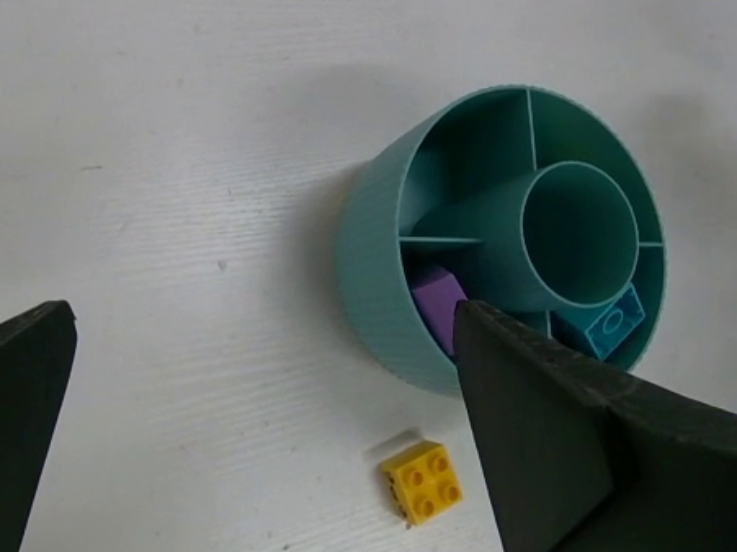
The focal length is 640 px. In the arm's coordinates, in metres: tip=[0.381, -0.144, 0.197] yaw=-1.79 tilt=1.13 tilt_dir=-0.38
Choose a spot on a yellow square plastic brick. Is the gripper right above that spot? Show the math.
Yellow square plastic brick: at (422, 480)
Where the gripper would land: (158, 354)
Gap right in the picture ≈ 0.135 m
Gap up in the picture ≈ -0.064 m
Picture right, in the arm's axes = (cos(yaw), sin(yaw)) = (cos(-1.79), sin(-1.79)) = (-0.217, -0.976)
Picture up, in the arm's axes = (-sin(yaw), cos(yaw)) = (0.976, -0.217)
Move = gap right × picture right + gap up × picture up = 0.135 × (-0.217, -0.976) + (-0.064) × (0.976, -0.217) = (-0.092, -0.118) m
Target = tip + move = (0.381, -0.144) + (-0.092, -0.118) = (0.289, -0.262) m
Distance to move = √((-0.092)² + (-0.118)²) = 0.150 m
Lined up (within 0.02 m)? 0.150 ≥ 0.02, so no
